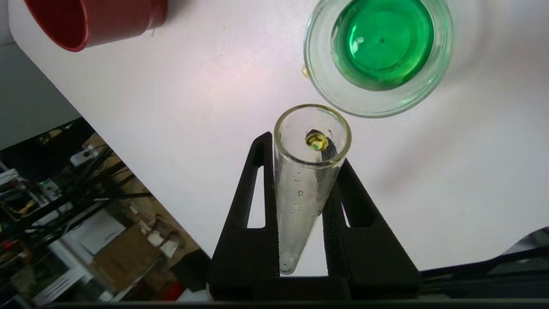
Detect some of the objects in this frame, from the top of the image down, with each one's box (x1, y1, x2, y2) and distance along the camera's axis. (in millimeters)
red cup: [25, 0, 167, 52]; 255 mm
clear glass bowl: [304, 0, 453, 118]; 205 mm
cardboard box: [91, 224, 162, 291]; 2169 mm

